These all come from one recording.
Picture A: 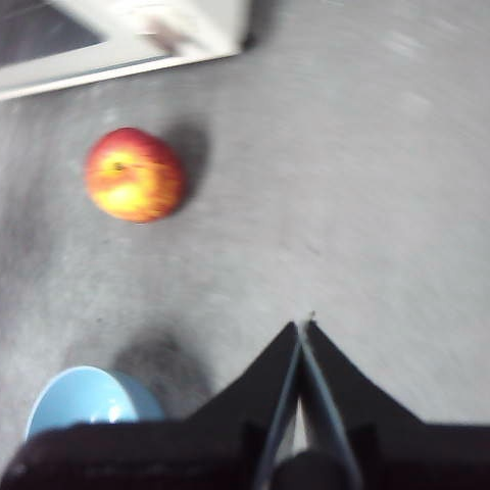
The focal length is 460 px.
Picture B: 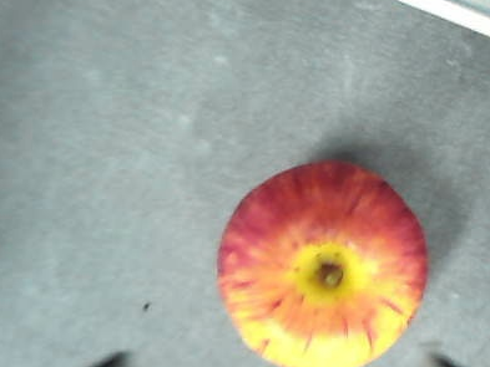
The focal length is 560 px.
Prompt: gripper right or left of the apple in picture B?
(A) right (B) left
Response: (B)

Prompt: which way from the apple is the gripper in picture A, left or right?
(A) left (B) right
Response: (B)

